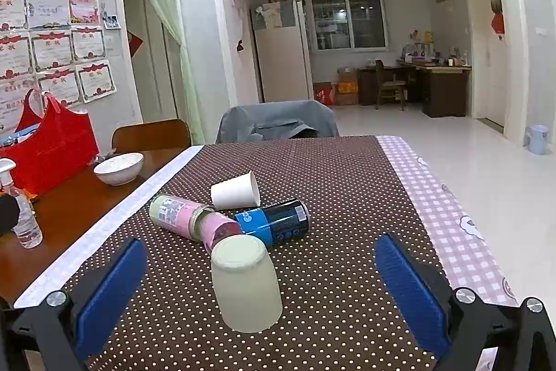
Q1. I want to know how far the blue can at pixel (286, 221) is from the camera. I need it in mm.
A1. 427 millimetres.

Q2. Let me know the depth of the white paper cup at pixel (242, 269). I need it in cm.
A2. 27.0 centimetres.

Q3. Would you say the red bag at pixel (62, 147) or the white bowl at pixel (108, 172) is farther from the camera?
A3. The red bag.

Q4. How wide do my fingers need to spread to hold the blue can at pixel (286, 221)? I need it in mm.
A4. 59 millimetres.

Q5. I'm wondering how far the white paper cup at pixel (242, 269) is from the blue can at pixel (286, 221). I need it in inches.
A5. 6.6 inches.

